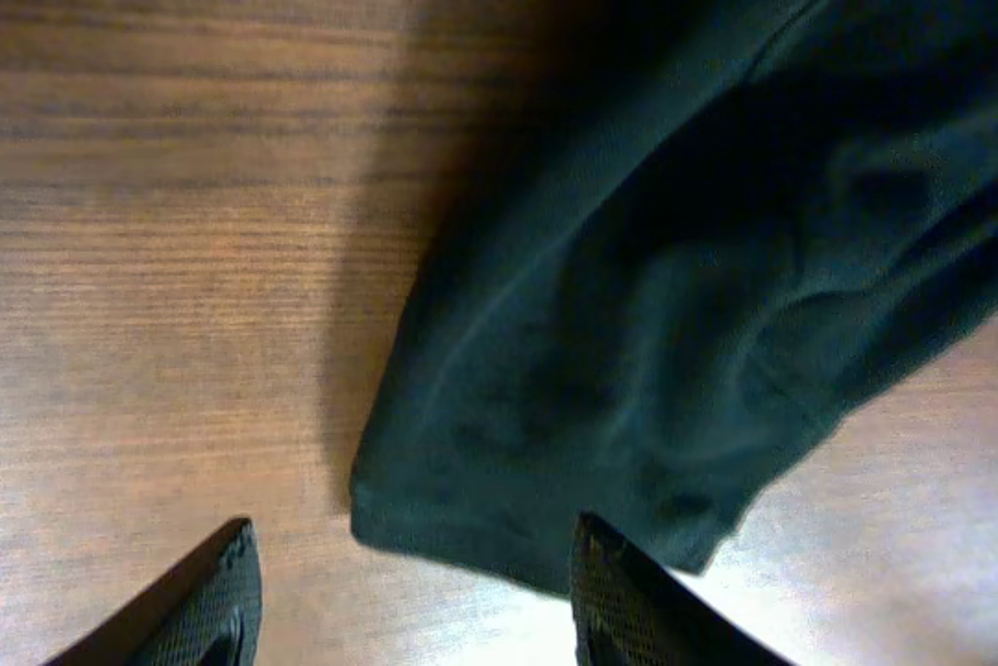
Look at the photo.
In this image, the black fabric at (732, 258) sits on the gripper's right.
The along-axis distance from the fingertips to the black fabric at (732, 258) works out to 3.1 inches.
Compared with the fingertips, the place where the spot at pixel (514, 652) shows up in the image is lower.
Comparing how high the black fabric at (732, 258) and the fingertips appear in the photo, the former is higher.
